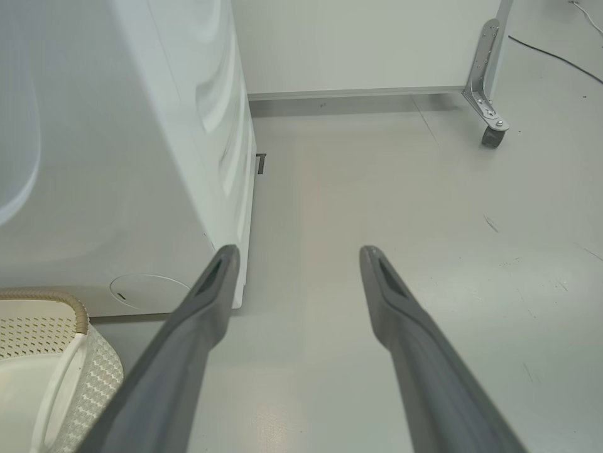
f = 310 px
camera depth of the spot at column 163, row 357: 6 cm
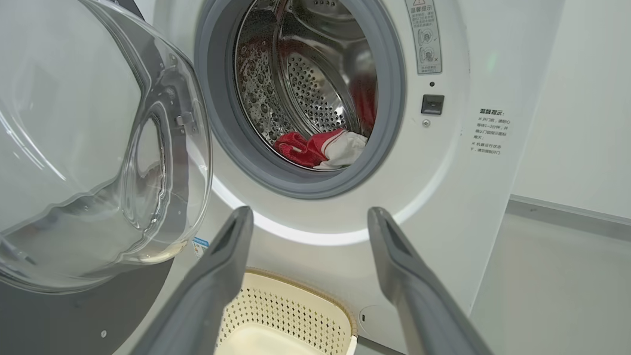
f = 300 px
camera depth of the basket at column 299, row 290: 50 cm
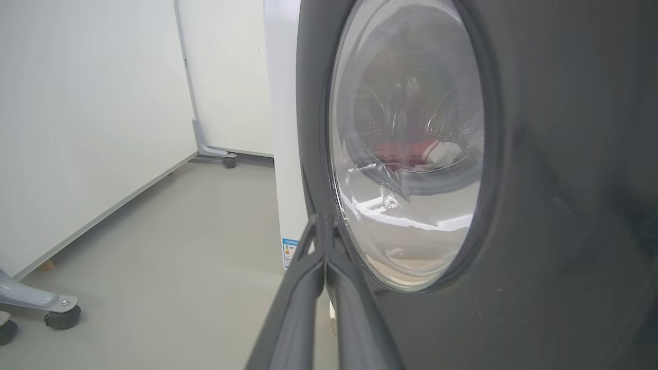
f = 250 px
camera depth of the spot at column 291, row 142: 47 cm
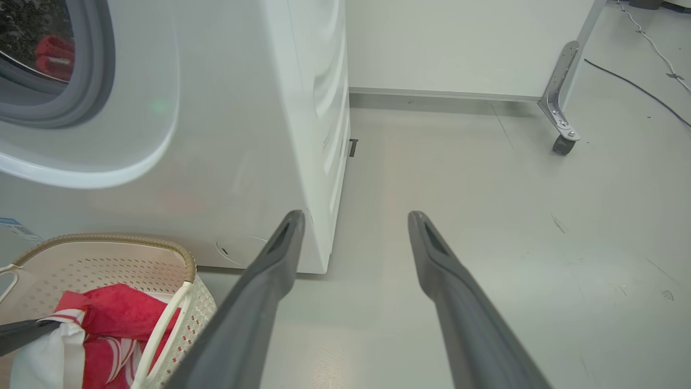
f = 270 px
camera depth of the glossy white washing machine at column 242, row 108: 21 cm
